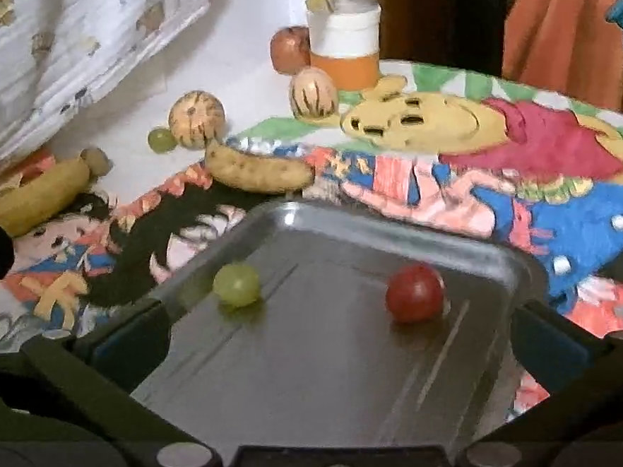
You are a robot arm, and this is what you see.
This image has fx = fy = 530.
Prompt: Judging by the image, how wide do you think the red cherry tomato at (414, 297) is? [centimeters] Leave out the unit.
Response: 3.2

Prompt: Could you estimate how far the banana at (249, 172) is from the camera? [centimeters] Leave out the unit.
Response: 39.8

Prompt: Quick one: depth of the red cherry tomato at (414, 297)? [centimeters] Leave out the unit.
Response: 27.9

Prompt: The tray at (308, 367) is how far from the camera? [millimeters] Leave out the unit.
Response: 256

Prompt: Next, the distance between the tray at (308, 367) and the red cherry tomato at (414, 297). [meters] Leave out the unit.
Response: 0.068

